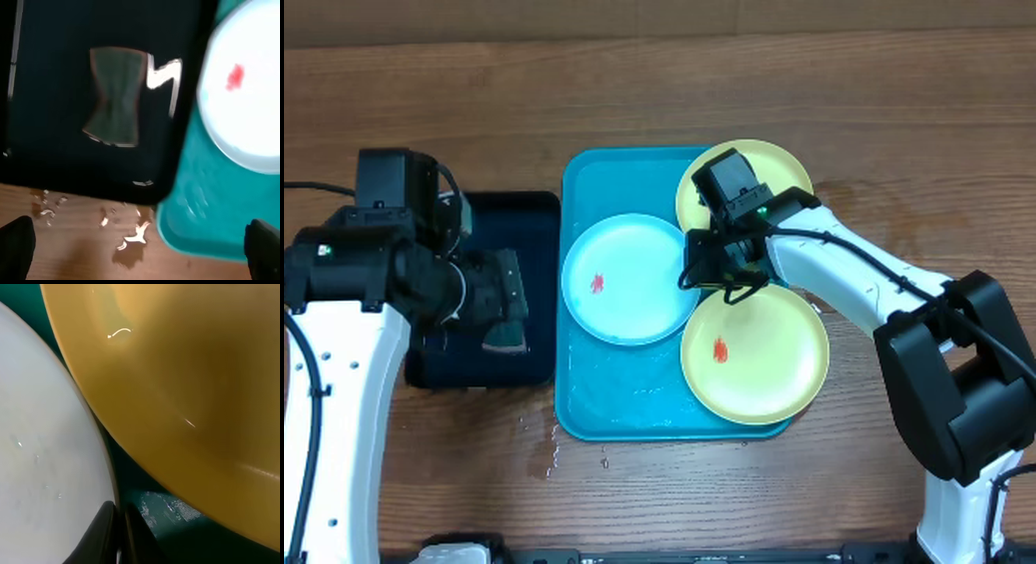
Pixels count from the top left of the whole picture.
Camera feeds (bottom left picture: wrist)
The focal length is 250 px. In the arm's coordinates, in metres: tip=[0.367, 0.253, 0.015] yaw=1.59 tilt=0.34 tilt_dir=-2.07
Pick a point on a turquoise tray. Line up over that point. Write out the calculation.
Turquoise tray: pixel (168, 510)
Spot straight below the gripper: (129, 493)
Offset right in the picture ≈ 0.017 m
Offset up in the picture ≈ -0.004 m
Picture right, in the arm's axes = (cos(yaw), sin(yaw)) = (cos(1.59), sin(1.59)) = (-0.019, 1.000)
Picture up, in the arm's axes = (-sin(yaw), cos(yaw)) = (-1.000, -0.019)
Move = offset right * picture right + offset up * picture up = 0.017 * (-0.019, 1.000) + (-0.004) * (-1.000, -0.019) = (0.004, 0.017) m
New position = tip + move = (0.367, 0.253) + (0.004, 0.017) = (0.371, 0.270) m
Distance to move = sqrt(0.004^2 + 0.017^2) = 0.017 m
Lined up before moving (within 0.02 m)? 0.017 < 0.02, so yes
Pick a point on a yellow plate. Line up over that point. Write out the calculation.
Yellow plate: pixel (221, 401)
Spot straight below the gripper: (129, 493)
Offset right in the picture ≈ 0.033 m
Offset up in the picture ≈ 0.043 m
Picture right, in the arm's axes = (cos(yaw), sin(yaw)) = (cos(1.59), sin(1.59)) = (-0.019, 1.000)
Picture up, in the arm's axes = (-sin(yaw), cos(yaw)) = (-1.000, -0.019)
Move = offset right * picture right + offset up * picture up = 0.033 * (-0.019, 1.000) + 0.043 * (-1.000, -0.019) = (-0.044, 0.032) m
New position = tip + move = (0.367, 0.253) + (-0.044, 0.032) = (0.323, 0.285) m
Distance to move = sqrt((-0.044)^2 + 0.032^2) = 0.054 m
Lined up before moving (within 0.02 m)? 0.054 >= 0.02, so no
